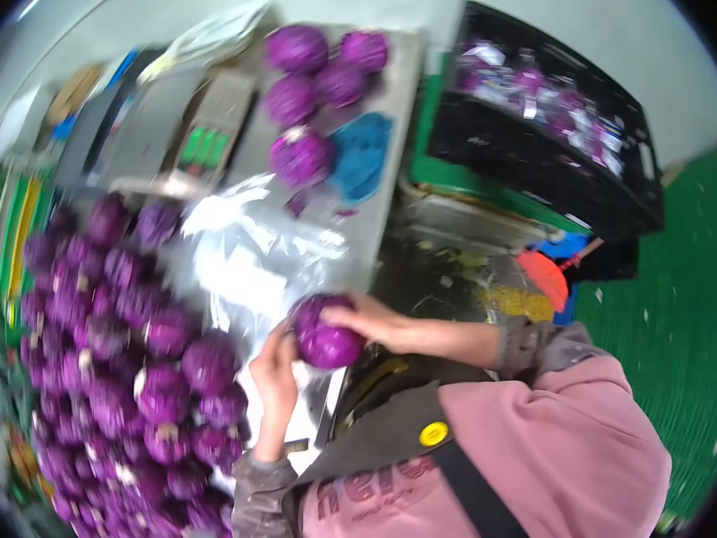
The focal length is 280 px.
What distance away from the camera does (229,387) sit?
0.422m

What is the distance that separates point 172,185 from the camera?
456mm

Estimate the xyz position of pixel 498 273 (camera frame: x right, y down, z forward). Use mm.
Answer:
(704, 21, 1259)

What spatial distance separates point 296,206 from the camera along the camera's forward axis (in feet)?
1.656

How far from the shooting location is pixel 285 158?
1.402 ft

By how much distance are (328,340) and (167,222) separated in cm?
43.4

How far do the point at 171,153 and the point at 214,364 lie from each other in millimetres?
433

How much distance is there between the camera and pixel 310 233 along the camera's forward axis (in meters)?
0.511

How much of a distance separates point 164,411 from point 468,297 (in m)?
1.214

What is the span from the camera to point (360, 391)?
462 mm

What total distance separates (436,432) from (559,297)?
4.357 ft

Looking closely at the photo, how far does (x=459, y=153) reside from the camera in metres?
0.521

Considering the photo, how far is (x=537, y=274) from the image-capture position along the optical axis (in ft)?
3.762

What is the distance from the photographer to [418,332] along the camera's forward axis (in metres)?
0.317

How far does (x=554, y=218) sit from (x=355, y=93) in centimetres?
64.7

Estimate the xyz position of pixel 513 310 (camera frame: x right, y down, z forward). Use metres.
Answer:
(0.782, 0.204, 1.216)

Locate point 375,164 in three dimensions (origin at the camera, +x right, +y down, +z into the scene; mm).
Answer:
(33, -198, 496)

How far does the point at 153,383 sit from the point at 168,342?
0.289 feet
